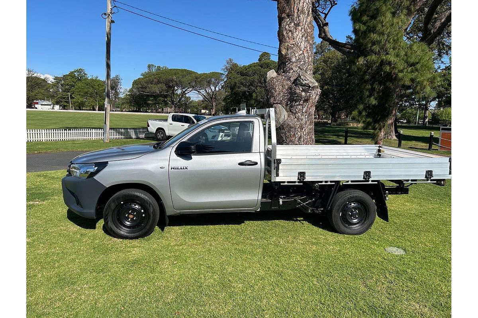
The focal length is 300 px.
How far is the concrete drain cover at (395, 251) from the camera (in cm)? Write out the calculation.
Edge pixels: (384, 249), (405, 252)
True size ~ 30.4 cm
Size in pixels = sqrt((405 - 384)**2 + (252 - 249)**2) = 21 px
Distance = focal length * true size / size in pixels = 300 * 30.4 / 21 = 434.3 cm
